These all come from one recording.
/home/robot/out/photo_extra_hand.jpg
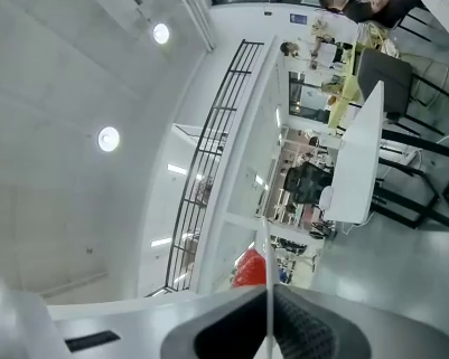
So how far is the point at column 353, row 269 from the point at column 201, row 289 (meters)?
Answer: 3.70 m
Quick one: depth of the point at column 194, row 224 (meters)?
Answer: 4.60 m
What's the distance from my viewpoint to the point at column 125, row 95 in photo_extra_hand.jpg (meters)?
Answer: 4.33 m
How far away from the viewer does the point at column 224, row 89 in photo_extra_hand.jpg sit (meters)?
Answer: 4.90 m
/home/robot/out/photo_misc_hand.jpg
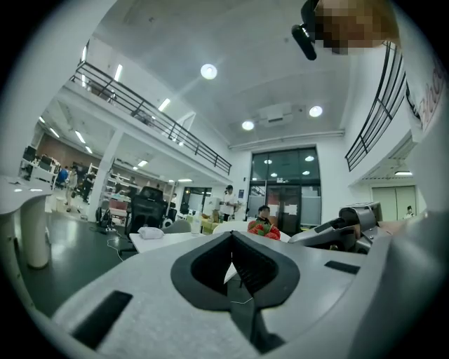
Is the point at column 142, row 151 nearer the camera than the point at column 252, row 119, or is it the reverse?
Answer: the point at column 142, row 151
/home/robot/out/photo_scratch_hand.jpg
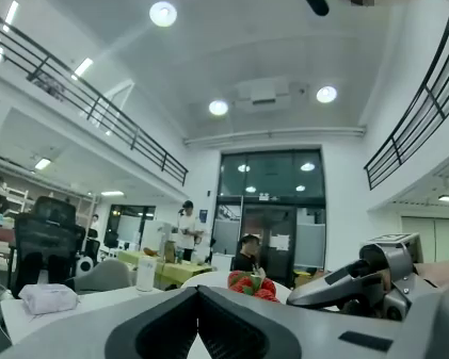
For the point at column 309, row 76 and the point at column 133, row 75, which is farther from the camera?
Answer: the point at column 309, row 76
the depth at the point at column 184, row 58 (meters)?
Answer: 4.03 m
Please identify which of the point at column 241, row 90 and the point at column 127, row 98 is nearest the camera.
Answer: the point at column 127, row 98
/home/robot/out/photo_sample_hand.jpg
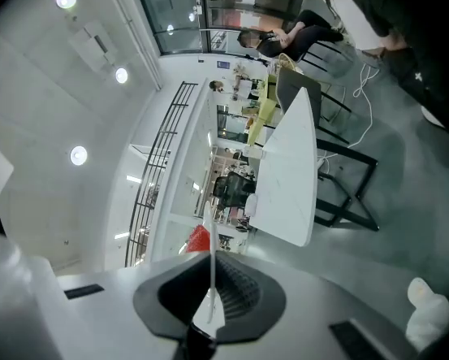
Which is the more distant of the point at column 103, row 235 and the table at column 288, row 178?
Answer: the point at column 103, row 235
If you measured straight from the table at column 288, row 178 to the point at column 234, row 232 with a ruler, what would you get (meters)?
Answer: 3.06 m
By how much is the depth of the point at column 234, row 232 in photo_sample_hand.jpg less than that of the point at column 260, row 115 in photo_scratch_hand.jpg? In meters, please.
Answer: 2.53 m
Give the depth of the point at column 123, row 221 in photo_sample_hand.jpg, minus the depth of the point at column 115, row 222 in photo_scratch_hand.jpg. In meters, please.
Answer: -1.37 m
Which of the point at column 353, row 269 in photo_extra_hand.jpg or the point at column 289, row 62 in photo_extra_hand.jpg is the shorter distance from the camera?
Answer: the point at column 353, row 269 in photo_extra_hand.jpg
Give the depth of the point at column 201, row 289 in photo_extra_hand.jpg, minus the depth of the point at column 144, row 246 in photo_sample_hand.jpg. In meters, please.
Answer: 0.64 m
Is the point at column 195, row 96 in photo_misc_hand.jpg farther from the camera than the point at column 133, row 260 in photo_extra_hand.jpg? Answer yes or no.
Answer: no
